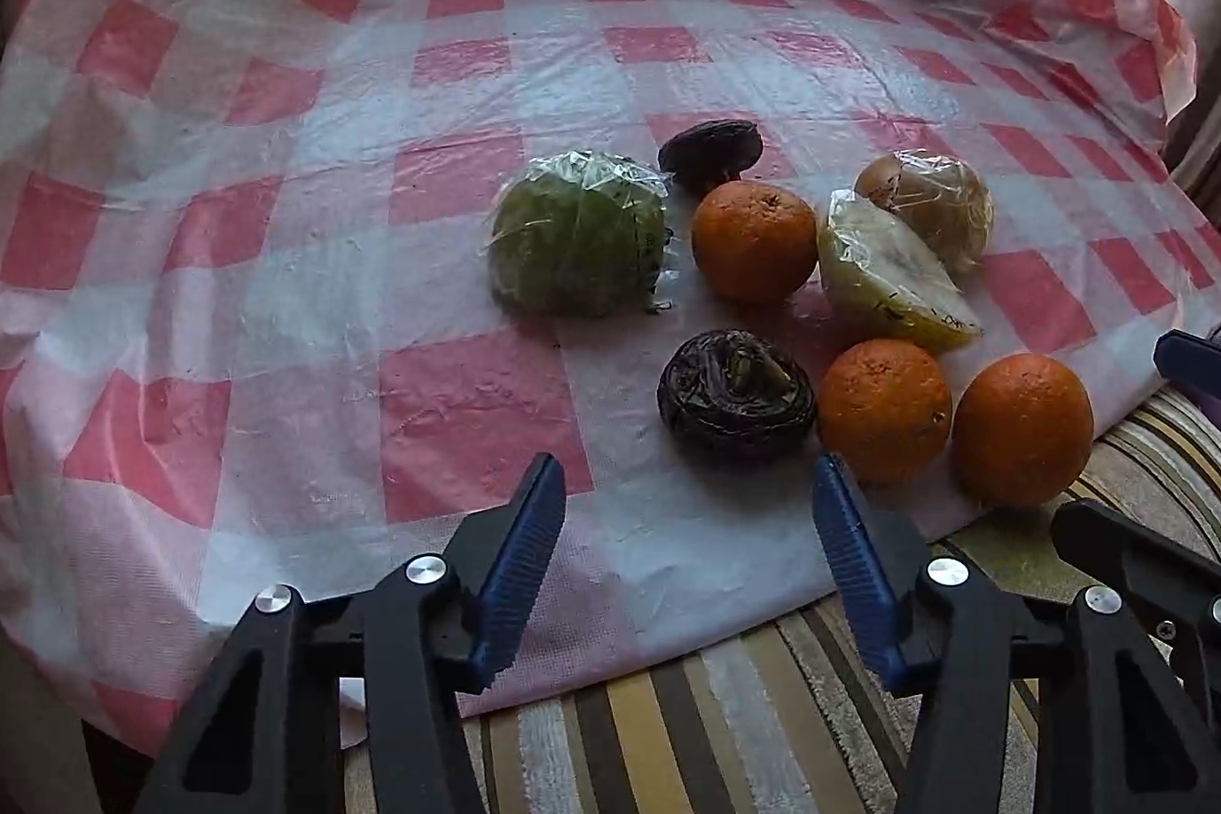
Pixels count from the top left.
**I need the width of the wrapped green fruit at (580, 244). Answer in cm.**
5.5 centimeters wide.

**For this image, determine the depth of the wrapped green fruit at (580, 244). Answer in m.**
Estimated at 0.151 meters.

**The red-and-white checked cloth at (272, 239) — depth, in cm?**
Depth: 16.8 centimeters.

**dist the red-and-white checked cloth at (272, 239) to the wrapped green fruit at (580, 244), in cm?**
Estimated: 13.6 centimeters.

